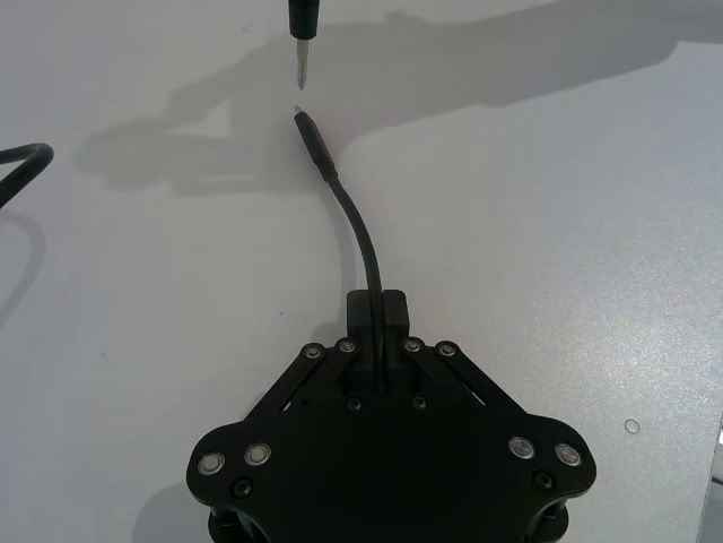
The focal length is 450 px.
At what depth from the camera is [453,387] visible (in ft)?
0.434

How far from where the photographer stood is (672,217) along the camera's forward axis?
190 millimetres

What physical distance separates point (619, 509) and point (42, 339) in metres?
0.222

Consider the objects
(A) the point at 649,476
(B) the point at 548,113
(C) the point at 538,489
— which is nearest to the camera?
(C) the point at 538,489

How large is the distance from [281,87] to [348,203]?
86 mm

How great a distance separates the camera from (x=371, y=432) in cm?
10.3

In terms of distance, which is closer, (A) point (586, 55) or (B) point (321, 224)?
(B) point (321, 224)

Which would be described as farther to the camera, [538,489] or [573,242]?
[573,242]

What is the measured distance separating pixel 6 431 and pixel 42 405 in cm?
1.4

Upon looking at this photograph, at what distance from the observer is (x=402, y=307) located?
0.160 meters

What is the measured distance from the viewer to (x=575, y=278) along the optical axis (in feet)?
0.589

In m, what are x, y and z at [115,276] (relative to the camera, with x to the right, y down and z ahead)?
(-0.105, 0.000, 0.189)

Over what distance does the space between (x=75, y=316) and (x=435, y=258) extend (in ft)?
0.495

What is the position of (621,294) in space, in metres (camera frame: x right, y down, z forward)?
(0.103, 0.007, 0.176)

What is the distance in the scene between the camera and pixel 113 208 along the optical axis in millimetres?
205

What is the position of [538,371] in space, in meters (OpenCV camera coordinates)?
(0.065, 0.035, 0.164)

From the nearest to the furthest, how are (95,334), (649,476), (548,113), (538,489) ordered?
(538,489)
(649,476)
(95,334)
(548,113)

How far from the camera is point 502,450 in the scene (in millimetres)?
100

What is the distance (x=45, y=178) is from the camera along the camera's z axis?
0.214 meters

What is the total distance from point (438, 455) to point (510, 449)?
0.054ft

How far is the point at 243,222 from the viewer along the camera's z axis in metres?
0.198

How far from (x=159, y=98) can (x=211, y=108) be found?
0.031 m

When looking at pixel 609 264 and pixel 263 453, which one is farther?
pixel 609 264
